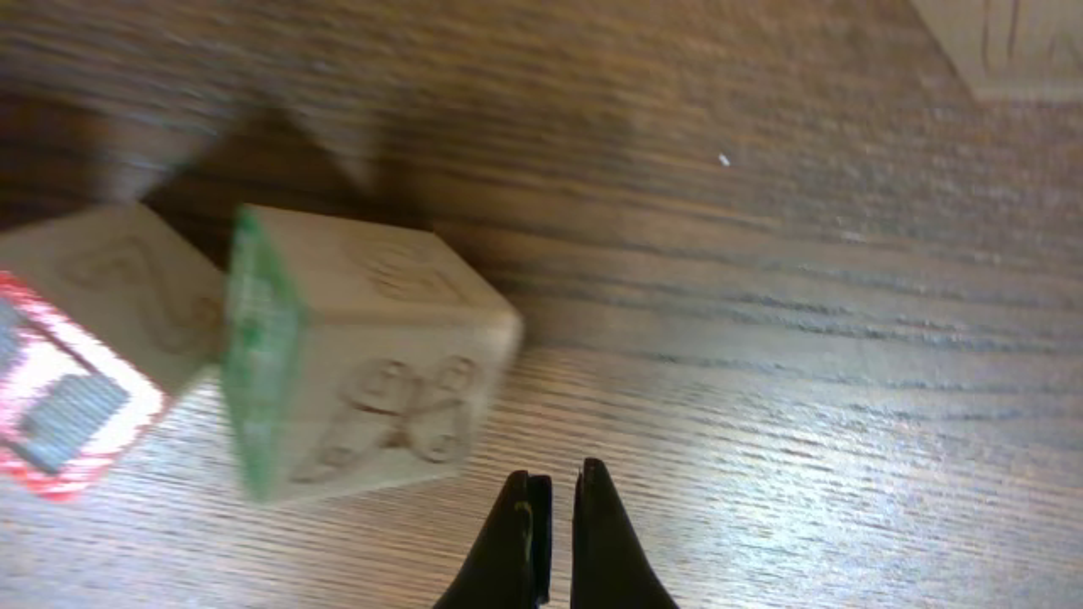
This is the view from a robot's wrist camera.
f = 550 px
- I'm about to grab the green-bordered cube near 374,330. How wide is it, in m?
- 0.039 m
